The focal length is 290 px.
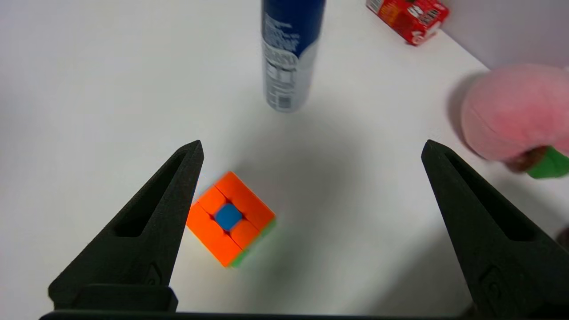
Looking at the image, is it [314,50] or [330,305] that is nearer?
[314,50]

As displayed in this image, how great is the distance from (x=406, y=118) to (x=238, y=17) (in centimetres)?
25.4

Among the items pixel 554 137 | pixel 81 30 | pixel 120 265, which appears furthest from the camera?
pixel 81 30

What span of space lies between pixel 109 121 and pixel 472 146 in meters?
0.40

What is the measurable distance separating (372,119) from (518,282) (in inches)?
11.43

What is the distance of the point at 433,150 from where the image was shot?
0.12 meters

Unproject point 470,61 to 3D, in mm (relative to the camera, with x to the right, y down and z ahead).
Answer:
(243, -136, 381)

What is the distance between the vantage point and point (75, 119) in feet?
1.03

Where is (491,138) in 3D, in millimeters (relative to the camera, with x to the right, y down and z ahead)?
(209, -25, 293)

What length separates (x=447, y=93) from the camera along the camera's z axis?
366mm

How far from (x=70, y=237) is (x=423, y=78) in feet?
1.43

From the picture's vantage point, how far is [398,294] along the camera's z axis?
0.914 ft

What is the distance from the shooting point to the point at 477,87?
0.31 m

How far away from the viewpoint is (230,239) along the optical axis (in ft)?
0.76

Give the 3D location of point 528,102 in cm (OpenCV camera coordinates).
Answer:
(22.9, -5.8, 27.3)

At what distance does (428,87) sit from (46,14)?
1.600 ft

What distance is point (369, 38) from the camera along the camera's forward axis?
15.35 inches

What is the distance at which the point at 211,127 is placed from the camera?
0.33 metres

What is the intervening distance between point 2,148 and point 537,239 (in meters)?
0.42

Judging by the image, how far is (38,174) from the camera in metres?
0.29

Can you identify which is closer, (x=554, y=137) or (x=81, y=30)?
(x=554, y=137)

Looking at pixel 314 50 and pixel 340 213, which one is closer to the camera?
pixel 314 50

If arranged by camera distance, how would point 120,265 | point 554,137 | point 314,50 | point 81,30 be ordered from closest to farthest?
point 120,265
point 314,50
point 554,137
point 81,30
